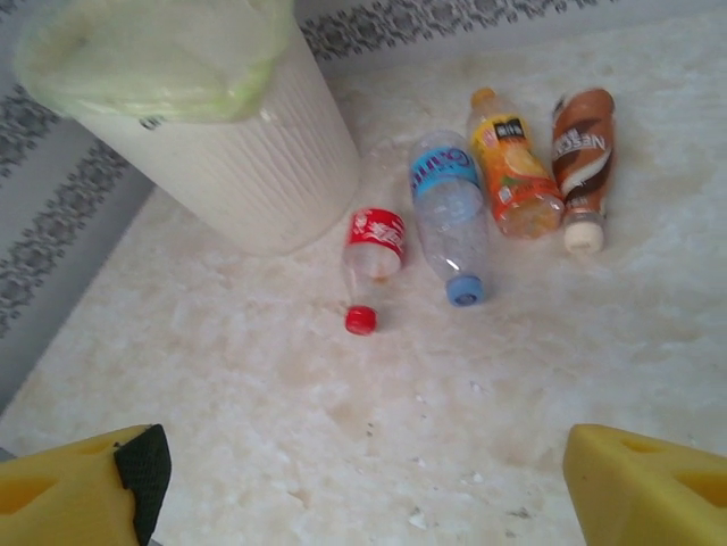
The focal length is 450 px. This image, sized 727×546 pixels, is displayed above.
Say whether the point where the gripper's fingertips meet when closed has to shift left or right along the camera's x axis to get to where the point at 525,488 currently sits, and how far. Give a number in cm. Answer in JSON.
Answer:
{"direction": "right", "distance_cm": 12.0}

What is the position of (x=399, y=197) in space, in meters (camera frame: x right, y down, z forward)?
(0.043, -0.098, 0.548)

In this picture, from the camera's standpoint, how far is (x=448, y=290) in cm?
40.1

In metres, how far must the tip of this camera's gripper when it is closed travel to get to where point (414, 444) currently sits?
0.310

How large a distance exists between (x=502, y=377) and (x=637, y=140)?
0.284 m

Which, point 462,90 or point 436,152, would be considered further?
point 462,90

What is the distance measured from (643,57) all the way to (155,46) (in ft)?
1.684

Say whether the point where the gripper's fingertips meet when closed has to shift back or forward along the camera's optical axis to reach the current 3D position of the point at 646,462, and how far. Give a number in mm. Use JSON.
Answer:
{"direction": "back", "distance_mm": 21}

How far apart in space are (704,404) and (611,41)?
0.445 m

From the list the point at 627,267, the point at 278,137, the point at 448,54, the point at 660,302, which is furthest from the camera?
the point at 448,54

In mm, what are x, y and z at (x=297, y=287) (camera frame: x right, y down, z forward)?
(-80, 11, 537)

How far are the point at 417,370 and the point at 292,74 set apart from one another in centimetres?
31.1

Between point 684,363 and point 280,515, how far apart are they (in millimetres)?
354

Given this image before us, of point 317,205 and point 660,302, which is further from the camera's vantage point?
point 317,205

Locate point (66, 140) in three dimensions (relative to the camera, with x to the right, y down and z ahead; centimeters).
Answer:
(-50.6, -23.3, 75.2)

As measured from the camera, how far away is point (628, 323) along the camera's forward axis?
1.186ft

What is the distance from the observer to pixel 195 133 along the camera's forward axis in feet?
1.343

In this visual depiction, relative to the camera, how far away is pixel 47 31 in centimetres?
46.6

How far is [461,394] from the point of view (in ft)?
1.272

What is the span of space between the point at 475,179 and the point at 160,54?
301 millimetres

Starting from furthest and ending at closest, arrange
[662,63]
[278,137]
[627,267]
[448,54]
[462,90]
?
[448,54] → [462,90] → [662,63] → [278,137] → [627,267]

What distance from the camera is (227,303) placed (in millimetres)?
573

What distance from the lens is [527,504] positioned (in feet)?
1.062

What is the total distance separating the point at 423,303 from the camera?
0.453 m

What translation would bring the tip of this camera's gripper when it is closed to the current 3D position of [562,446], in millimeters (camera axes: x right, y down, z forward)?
(150, 92, 241)

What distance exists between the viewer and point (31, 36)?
1.485 feet
